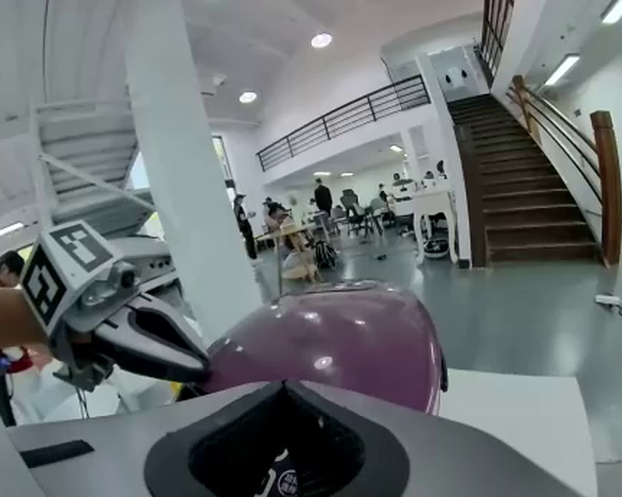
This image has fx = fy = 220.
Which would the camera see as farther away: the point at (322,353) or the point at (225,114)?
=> the point at (225,114)
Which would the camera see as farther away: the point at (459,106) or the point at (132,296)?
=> the point at (459,106)
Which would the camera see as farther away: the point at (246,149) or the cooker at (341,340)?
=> the point at (246,149)
